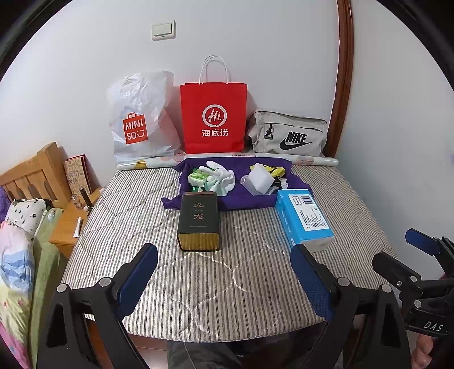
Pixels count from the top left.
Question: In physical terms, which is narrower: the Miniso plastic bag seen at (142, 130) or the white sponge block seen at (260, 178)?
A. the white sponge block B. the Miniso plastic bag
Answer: A. the white sponge block

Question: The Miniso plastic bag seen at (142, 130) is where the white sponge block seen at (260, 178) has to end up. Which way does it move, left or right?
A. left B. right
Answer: A. left

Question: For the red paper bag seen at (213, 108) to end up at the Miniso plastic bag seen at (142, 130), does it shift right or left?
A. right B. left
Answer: B. left

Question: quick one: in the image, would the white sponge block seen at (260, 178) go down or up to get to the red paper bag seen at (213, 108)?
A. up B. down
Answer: A. up

